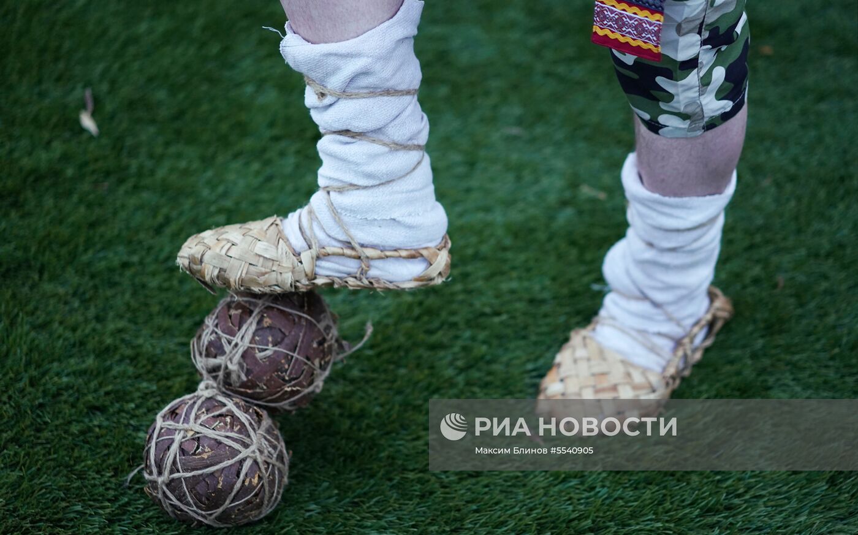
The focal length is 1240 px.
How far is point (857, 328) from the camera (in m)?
1.523
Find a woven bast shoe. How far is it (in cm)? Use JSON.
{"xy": [289, 268], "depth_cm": 123.2}
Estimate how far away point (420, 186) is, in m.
1.227
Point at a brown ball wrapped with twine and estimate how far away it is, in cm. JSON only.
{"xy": [269, 348], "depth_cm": 124.0}
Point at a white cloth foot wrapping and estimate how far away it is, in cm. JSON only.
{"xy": [659, 271], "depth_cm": 137.8}
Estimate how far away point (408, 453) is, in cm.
136.7
